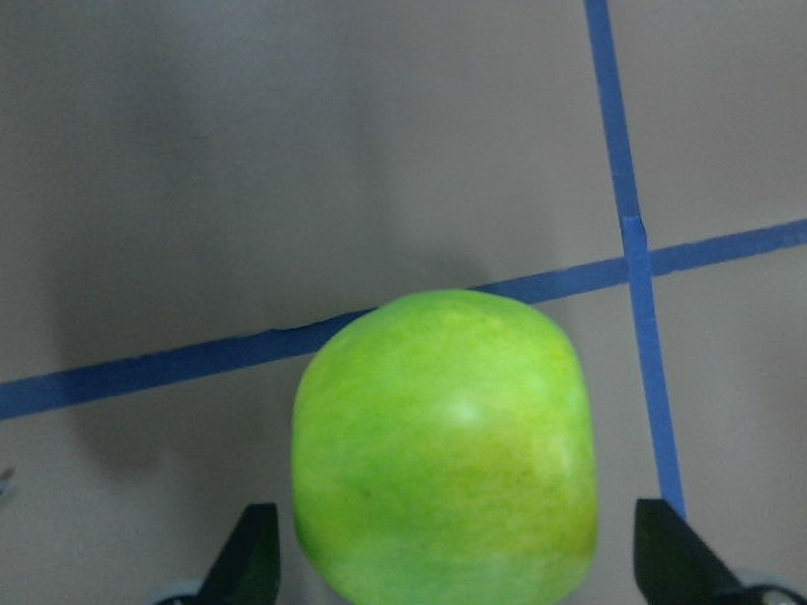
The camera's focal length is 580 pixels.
The distance separating the green apple at (444, 473) from the fingertips is 0.052 meters.
